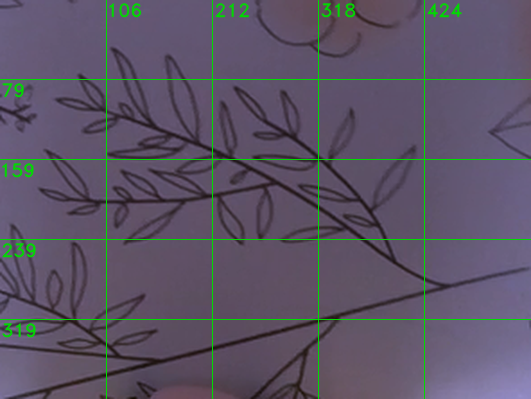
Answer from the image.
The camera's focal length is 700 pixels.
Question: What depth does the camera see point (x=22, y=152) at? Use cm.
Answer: 8.6 cm

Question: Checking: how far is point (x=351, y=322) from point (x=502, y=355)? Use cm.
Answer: 2.0 cm

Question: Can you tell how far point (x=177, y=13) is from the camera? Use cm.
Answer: 8.3 cm

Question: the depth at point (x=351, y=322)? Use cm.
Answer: 9.3 cm

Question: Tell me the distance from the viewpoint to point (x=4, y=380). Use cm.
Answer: 9.3 cm

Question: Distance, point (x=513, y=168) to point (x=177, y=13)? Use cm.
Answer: 4.5 cm

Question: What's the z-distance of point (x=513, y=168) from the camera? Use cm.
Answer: 8.9 cm

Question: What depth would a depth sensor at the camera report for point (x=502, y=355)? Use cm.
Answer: 9.5 cm

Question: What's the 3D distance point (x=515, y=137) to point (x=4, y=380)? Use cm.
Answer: 7.3 cm

